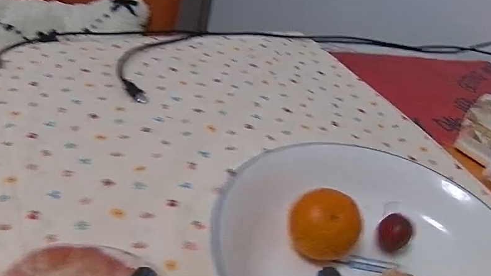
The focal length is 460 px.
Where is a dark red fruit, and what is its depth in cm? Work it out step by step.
Position in the image: (396, 228)
Endpoints: (379, 247), (407, 218)
Apparent span = √((407 − 379)² + (247 − 218)²) = 40 px
Actual span ≈ 2.5 cm
Depth = focal length × actual span ÷ apparent span = 460 × 2.5 ÷ 40 = 28.8 cm
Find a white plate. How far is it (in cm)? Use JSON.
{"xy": [462, 247], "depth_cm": 28.6}
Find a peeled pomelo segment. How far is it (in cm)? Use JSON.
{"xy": [44, 275], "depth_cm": 20.5}
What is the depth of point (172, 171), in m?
0.320
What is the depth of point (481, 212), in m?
0.291
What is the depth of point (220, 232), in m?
0.224
